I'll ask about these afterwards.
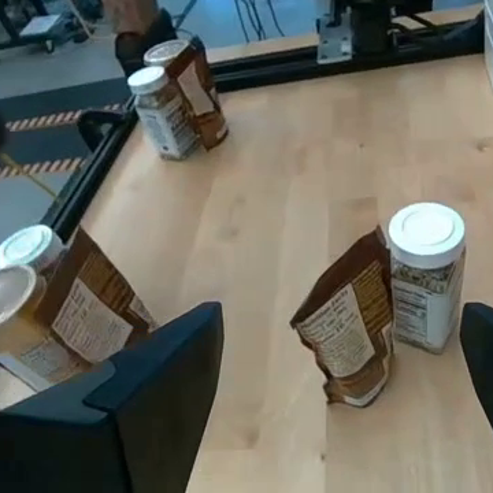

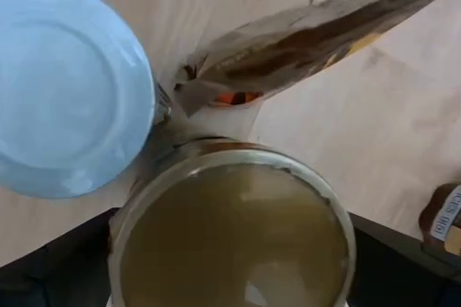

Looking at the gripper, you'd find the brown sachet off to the right in this shot.
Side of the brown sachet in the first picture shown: right.
